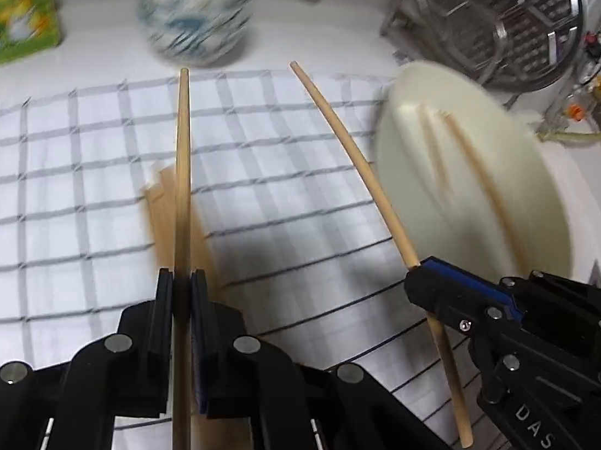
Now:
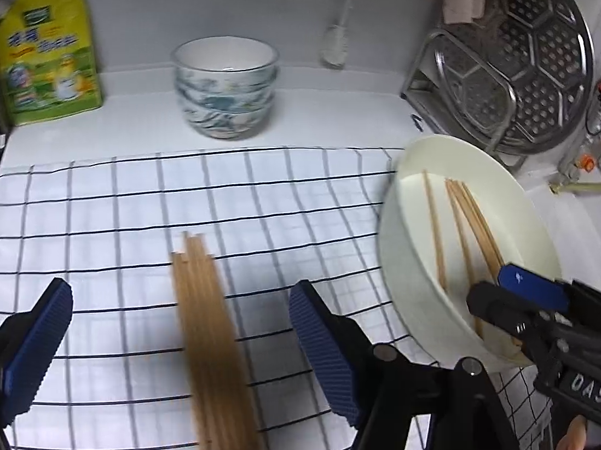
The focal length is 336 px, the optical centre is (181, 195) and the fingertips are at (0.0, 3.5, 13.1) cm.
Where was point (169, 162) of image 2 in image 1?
[136, 92]
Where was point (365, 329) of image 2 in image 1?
[364, 271]
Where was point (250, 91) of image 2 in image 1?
[224, 10]
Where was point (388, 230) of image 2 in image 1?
[387, 156]
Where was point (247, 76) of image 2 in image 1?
out of view
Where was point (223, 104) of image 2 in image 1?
[194, 24]
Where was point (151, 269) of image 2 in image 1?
[119, 209]
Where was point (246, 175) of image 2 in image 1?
[222, 102]
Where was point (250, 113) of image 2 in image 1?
[224, 36]
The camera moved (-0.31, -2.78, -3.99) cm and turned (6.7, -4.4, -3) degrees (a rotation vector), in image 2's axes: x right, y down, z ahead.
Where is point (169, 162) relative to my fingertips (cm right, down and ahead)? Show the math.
Match in image 1: (136, 92)
Lens distortion: too large to triangulate
Estimated depth ≈ 34.9 cm
Right of the camera = (x - centre x) × depth / focal length = (169 - 181) × 34.9 / 336 = -1.2 cm
Down from the camera = (y - centre y) × depth / focal length = (162 - 195) × 34.9 / 336 = -3.4 cm
Offset = (right, down, depth) - fingertips = (-1.2, -3.4, 34.9) - (0.0, 3.5, 13.1) = (-1.2, -6.9, 21.8) cm
Is that point where the fingertips would close? no
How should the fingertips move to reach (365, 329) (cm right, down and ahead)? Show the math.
Match in image 1: (364, 271)
Lens distortion: too large to triangulate
Estimated depth ≈ 25.0 cm
Right of the camera ≈ 16.6 cm
Down from the camera ≈ 12.1 cm
Offset = (right, down, depth) - fingertips = (16.6, 12.1, 25.0) - (0.0, 3.5, 13.1) = (16.6, 8.6, 11.9) cm
Is that point where the fingertips would close? no
